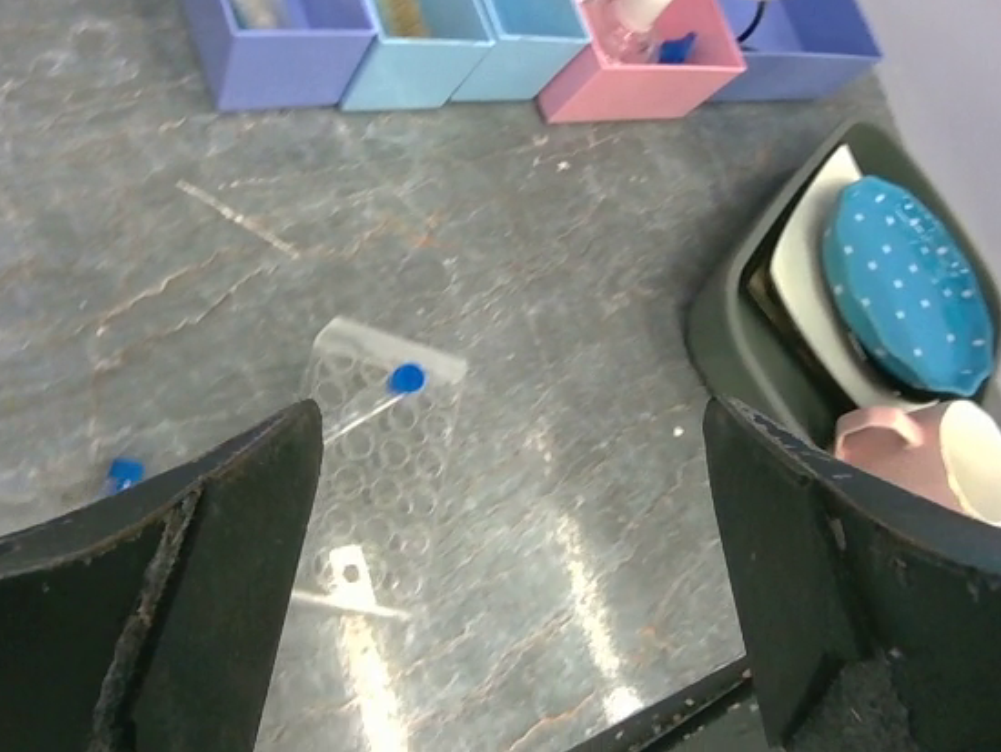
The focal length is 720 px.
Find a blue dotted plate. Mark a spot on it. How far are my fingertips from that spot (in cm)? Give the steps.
Where the fingertips would meet: pixel (511, 412), depth ~ 14.9 cm
Blue dotted plate: pixel (903, 284), depth ~ 60.3 cm
Ahead = object depth - fingertip depth = 60.3 - 14.9 = 45.4 cm
Right of the fingertips ~ 32.8 cm
Down from the fingertips ~ -5.1 cm
Straight-line distance = sqrt(ahead**2 + right**2 + down**2) = sqrt(45.4**2 + 32.8**2 + (-5.1)**2) = 56.2 cm
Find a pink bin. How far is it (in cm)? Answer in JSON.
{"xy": [596, 88], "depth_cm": 48.2}
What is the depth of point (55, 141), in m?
0.341
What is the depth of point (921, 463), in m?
0.456
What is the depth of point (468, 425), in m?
0.410
